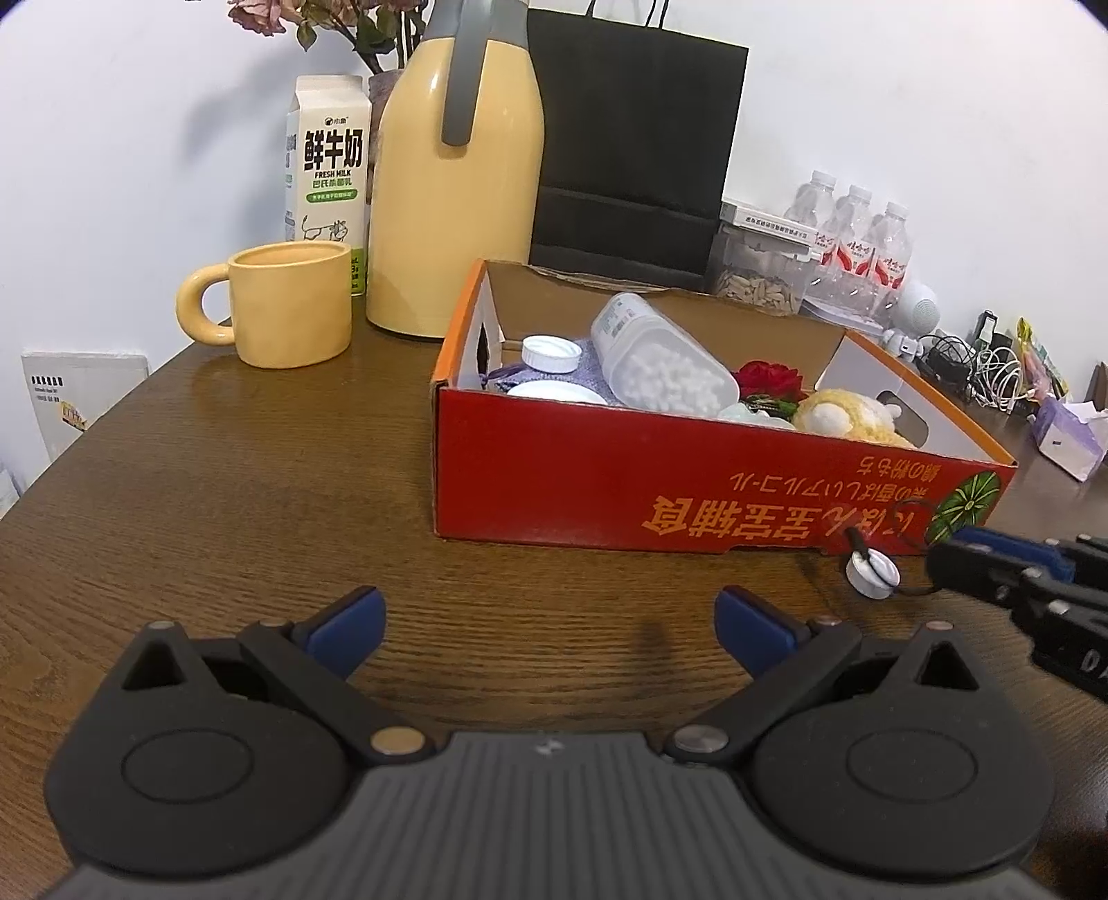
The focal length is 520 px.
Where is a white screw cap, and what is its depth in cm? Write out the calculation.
Position in the image: (552, 354)
Edge pixels: (521, 349), (580, 360)
Size in pixels = √((580 − 521)² + (360 − 349)²) = 60 px
Physical size ≈ 3.0 cm
Depth = focal length × physical size / size in pixels = 520 × 3.0 / 60 = 26.0 cm
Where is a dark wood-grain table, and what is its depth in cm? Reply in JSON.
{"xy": [243, 485], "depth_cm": 22.3}
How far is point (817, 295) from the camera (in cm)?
57.8
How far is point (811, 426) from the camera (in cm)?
27.1
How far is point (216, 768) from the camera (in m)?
0.045
